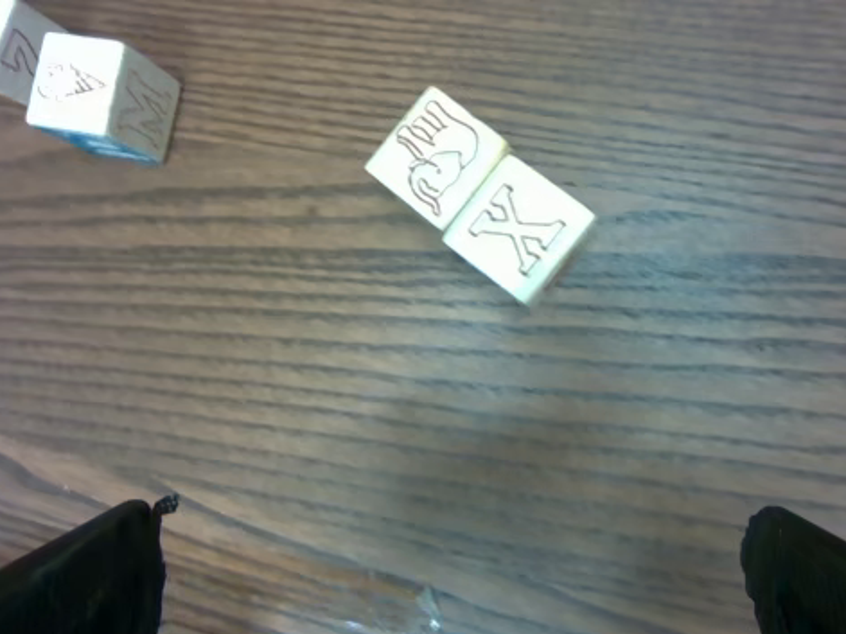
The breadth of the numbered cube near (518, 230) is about 3 centimetres.
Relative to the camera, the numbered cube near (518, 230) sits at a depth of 16 centimetres.
